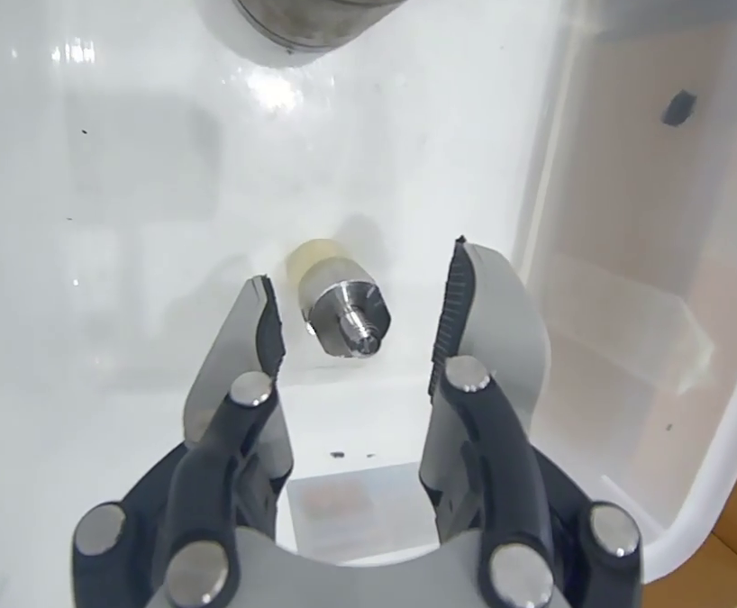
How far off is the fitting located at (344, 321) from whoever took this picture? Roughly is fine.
123 millimetres.
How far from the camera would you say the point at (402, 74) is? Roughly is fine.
143 millimetres.
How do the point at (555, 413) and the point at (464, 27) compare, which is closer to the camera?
The point at (464, 27).
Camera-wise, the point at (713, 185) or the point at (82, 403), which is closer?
The point at (713, 185).
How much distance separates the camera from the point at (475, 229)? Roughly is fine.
176 millimetres.
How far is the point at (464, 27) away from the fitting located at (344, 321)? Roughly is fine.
112 millimetres.
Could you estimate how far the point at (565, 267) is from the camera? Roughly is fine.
168 millimetres.
